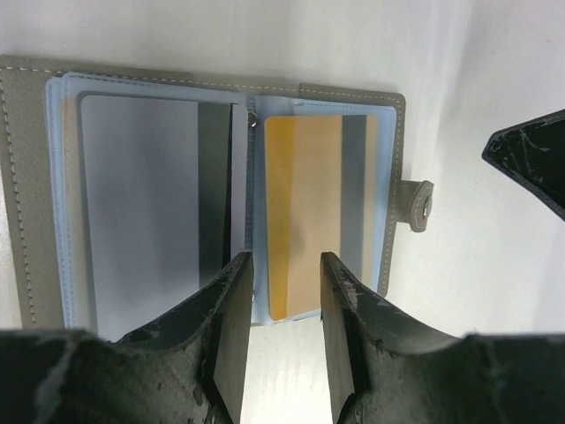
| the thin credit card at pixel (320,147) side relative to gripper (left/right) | right |
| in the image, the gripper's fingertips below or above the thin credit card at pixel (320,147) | below |
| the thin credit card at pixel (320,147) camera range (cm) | 15.9 |
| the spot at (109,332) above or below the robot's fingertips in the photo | below |
